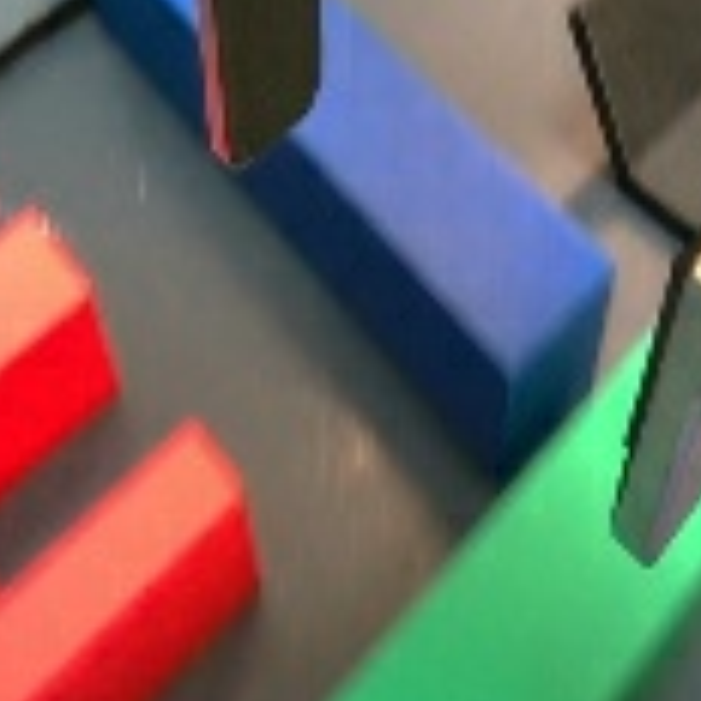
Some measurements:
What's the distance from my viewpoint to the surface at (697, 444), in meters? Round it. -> roughly 0.13 m
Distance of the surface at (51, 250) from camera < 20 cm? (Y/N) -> N
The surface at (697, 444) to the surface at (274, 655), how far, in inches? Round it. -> roughly 5 in
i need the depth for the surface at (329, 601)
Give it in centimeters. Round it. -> roughly 23 cm
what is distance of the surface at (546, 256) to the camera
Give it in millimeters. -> roughly 231 mm
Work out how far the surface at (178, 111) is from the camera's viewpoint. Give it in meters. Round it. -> roughly 0.32 m
